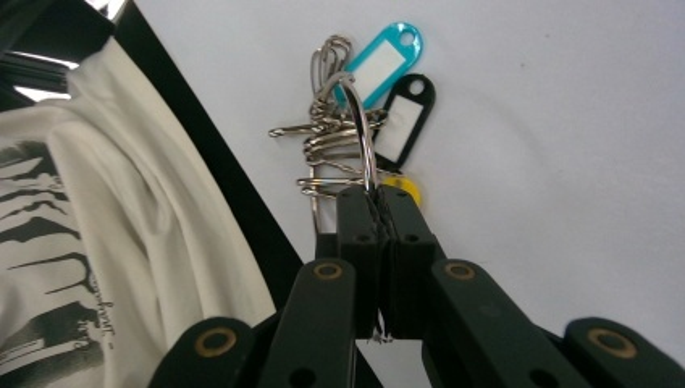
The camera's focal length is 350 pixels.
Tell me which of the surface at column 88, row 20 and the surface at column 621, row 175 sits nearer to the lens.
surface at column 621, row 175
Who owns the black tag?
Can't tell from the photo
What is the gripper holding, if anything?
It is holding a curved, shiny metal ring or hook.
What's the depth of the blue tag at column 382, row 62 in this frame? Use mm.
163
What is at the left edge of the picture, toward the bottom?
Pale fabric with a dark print
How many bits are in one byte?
Eight
